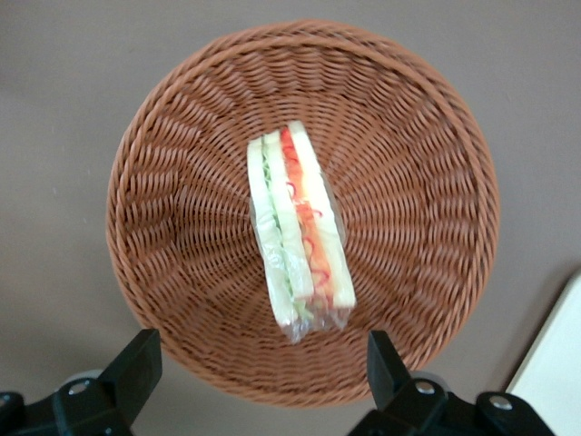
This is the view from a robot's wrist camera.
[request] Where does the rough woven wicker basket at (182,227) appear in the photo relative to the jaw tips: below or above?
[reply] above
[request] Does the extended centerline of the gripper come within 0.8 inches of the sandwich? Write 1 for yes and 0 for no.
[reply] 0
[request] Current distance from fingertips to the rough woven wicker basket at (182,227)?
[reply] 6.8 inches
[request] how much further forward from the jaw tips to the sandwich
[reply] 2.0 inches
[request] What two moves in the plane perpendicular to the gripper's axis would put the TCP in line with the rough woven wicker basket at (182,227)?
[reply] left: 3.3 inches / up: 0.9 inches
